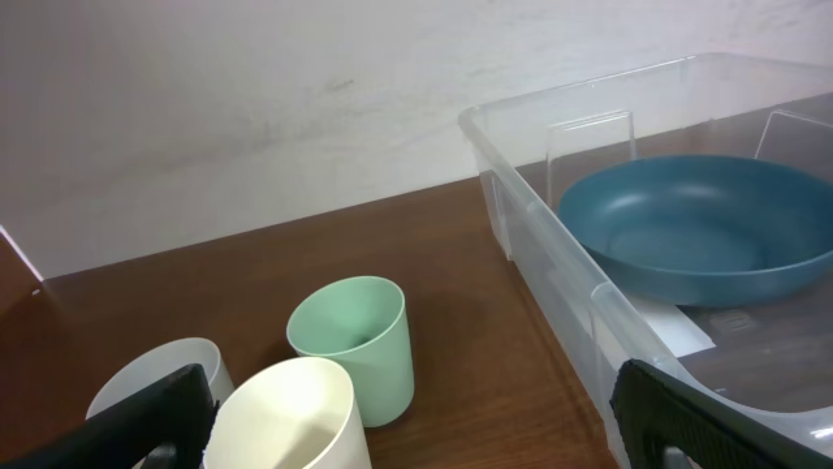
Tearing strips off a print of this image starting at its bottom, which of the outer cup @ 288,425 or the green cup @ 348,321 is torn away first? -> The outer cup
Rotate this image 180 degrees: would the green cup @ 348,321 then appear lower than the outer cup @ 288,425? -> Yes
